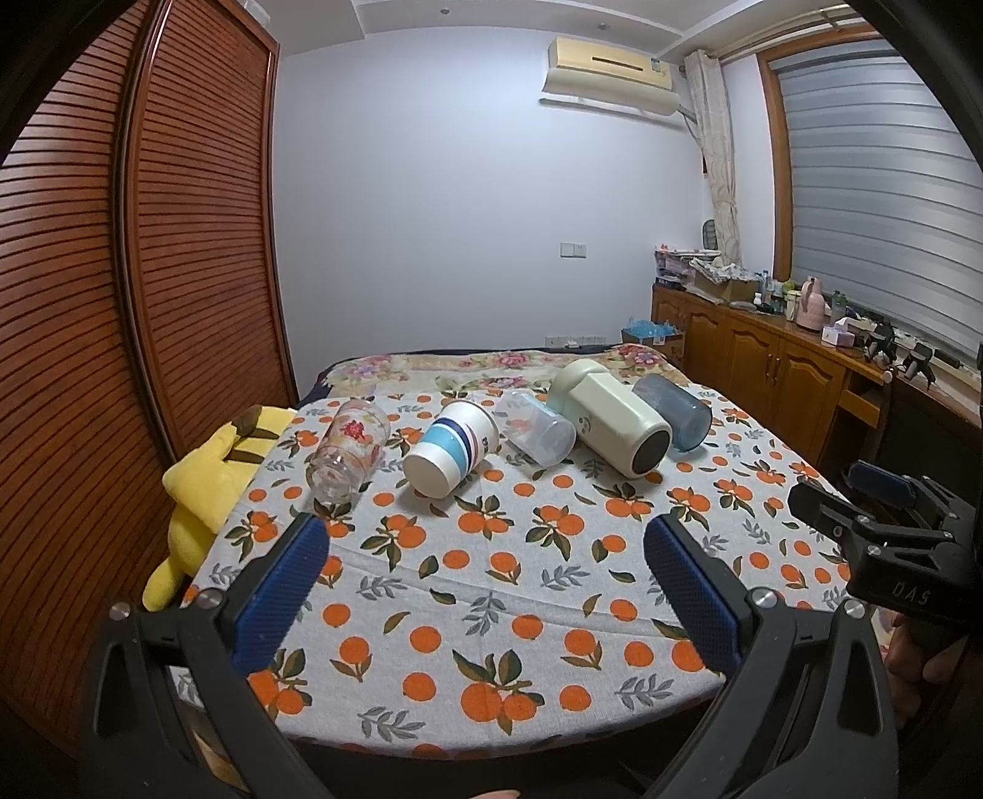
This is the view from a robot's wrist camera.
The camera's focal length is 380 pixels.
If this photo were mirrored left to right, would the yellow plush toy end up on the left half?
=> no
If this photo were rotated a quarter turn clockwise, which part would the yellow plush toy end up in, bottom or top?
=> top
